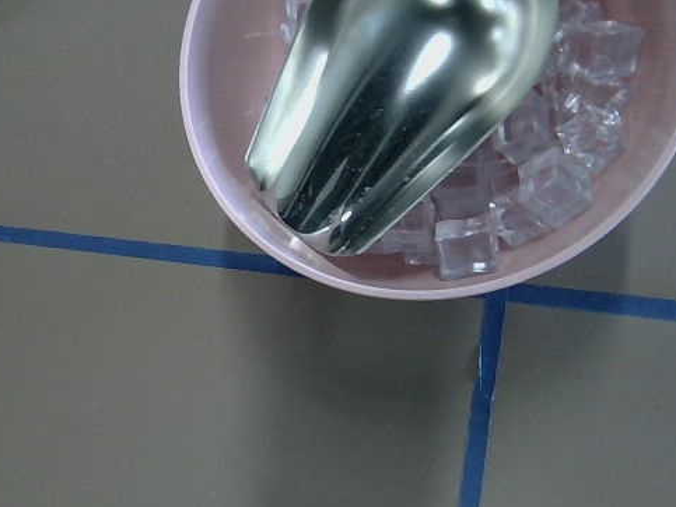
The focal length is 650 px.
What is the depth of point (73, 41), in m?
0.41
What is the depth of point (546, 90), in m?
0.28
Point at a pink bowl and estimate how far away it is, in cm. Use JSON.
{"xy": [233, 52], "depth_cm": 31.0}
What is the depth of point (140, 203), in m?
0.38
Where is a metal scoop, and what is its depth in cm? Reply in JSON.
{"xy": [413, 56], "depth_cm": 26.6}
